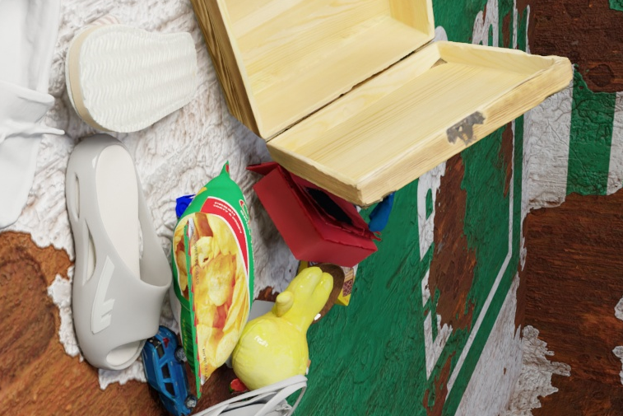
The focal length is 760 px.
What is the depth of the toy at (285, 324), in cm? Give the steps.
Edges: (302, 269), (265, 386)
Real size across the line of sight ≈ 16.5 cm
Size in the image = √((302 - 265)² + (386 - 269)²) = 123 px
Depth = focal length × real size / size in the image = 760 × 16.5 / 123 = 102.0 cm
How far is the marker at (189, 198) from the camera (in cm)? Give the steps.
Edges: (175, 207), (243, 201)
Real size across the line of sight ≈ 8.9 cm
Size in the image = √((243 - 175)² + (207 - 201)²) = 68 px
Depth = focal length × real size / size in the image = 760 × 8.9 / 68 = 99.5 cm
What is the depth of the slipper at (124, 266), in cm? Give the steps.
Edges: (110, 135), (124, 368)
Real size across the line of sight ≈ 24.9 cm
Size in the image = √((124 - 110)² + (368 - 135)²) = 233 px
Depth = focal length × real size / size in the image = 760 × 24.9 / 233 = 81.2 cm
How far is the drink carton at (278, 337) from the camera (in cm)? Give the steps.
Edges: (279, 293), (279, 381)
Real size across the line of sight ≈ 13.4 cm
Size in the image = 381 - 293 = 88 px
Depth = focal length × real size / size in the image = 760 × 13.4 / 88 = 115.7 cm
